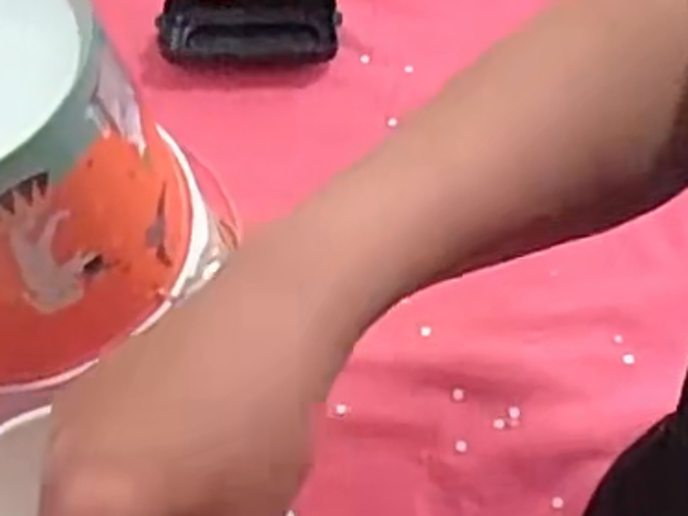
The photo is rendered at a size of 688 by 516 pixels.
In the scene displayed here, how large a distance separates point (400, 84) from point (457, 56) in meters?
0.045

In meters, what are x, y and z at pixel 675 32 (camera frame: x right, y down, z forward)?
(0.112, -0.076, 0.369)

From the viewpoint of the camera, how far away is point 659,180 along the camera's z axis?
39.3 cm

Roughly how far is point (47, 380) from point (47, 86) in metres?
0.142

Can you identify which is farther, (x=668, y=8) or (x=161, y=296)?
(x=161, y=296)

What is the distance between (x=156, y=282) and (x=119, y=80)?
0.095m

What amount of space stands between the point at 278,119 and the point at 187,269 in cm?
17.9

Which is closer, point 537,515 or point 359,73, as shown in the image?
point 537,515

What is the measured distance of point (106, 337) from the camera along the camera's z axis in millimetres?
485

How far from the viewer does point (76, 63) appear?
0.401m

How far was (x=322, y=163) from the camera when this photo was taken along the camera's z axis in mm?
649

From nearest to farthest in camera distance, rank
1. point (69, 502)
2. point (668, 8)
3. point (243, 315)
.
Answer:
1. point (69, 502)
2. point (243, 315)
3. point (668, 8)

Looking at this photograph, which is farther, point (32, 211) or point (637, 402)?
point (637, 402)

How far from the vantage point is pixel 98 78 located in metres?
0.415

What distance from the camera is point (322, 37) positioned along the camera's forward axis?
0.676 m

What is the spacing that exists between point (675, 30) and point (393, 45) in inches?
12.81

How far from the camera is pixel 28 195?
1.294 ft

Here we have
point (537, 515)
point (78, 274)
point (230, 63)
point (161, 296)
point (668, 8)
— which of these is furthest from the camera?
point (230, 63)

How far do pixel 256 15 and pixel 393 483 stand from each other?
0.300 metres

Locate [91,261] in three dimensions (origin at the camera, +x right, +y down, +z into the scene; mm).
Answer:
(-100, 1, 439)

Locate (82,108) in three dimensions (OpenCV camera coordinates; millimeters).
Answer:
(-96, -55, 403)

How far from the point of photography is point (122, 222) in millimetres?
446

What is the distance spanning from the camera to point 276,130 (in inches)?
25.67
